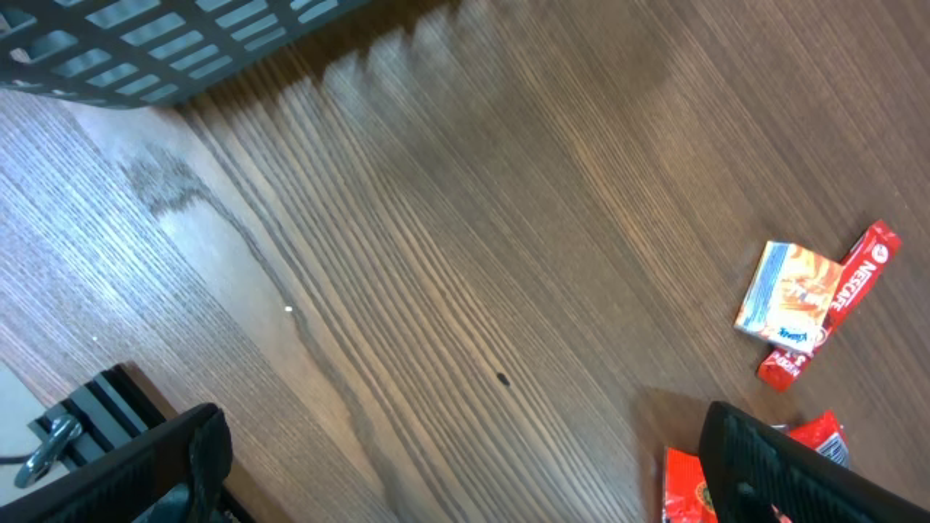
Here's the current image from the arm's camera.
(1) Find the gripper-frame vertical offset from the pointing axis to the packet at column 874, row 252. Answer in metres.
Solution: Down: 0.085 m.
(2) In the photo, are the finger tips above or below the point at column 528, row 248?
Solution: Below.
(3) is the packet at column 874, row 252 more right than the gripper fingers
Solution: Yes.
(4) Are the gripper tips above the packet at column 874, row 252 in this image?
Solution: No.
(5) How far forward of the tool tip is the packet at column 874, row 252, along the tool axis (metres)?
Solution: 0.271 m.
